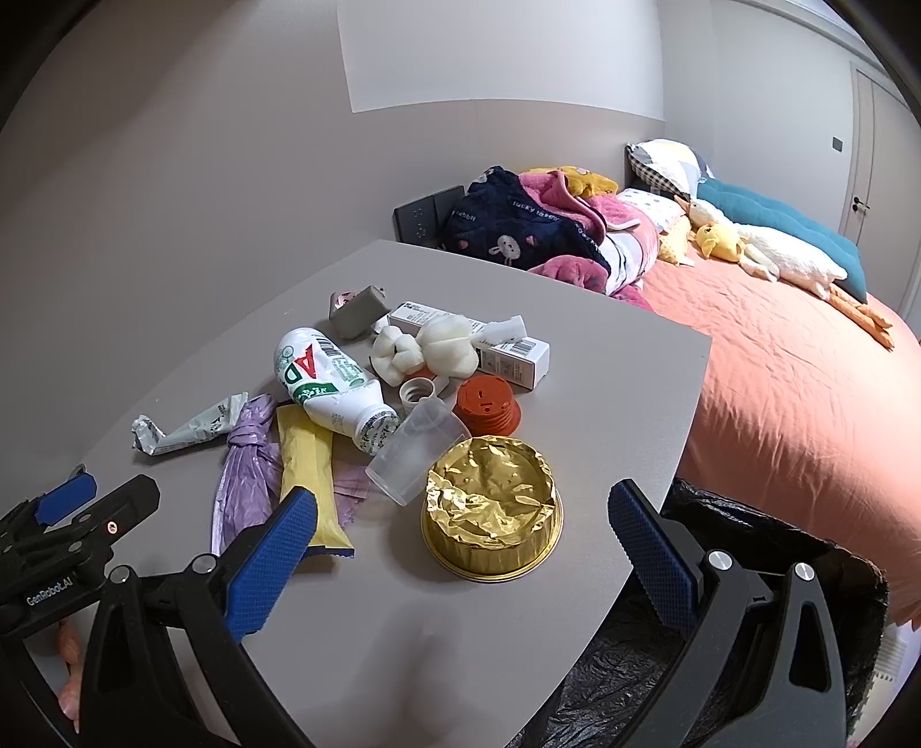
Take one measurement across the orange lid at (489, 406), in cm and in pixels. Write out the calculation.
Actual size ~ 3.6 cm
Opposite edges: (466, 425), (511, 390)
Apparent size = sqrt((511 - 466)**2 + (425 - 390)**2) = 57 px
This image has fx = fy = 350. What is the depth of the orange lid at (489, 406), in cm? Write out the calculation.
Depth = focal length * actual size / apparent size = 350 * 3.6 / 57 = 22.1 cm
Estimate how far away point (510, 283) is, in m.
0.378
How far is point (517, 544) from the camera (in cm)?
15.1
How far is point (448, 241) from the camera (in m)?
0.588
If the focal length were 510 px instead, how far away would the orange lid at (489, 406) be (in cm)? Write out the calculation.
Depth = focal length * actual size / apparent size = 510 * 3.6 / 57 = 32.2 cm
